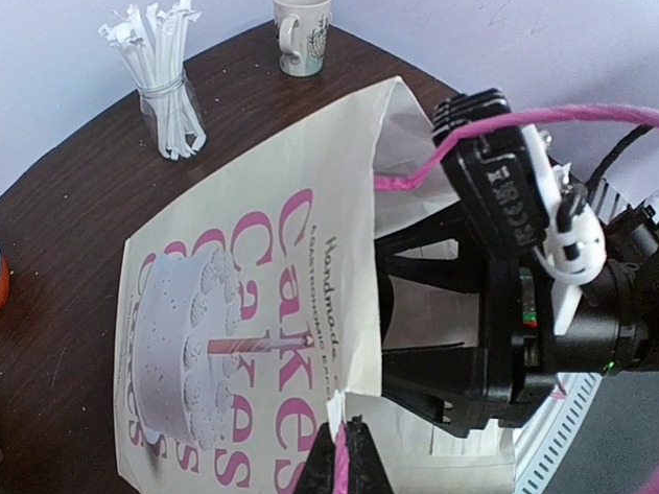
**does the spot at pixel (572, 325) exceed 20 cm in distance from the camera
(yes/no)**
no

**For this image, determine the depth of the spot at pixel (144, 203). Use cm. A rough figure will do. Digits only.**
42

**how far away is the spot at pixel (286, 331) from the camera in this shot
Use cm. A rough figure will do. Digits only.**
13

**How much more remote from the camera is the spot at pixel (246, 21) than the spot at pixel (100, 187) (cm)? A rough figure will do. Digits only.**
20

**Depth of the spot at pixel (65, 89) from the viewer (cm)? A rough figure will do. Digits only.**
43

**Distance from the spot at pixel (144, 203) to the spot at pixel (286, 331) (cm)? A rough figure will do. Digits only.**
38

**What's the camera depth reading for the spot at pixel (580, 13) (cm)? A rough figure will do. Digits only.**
35

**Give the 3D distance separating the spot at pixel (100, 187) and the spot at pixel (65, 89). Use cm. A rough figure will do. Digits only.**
21

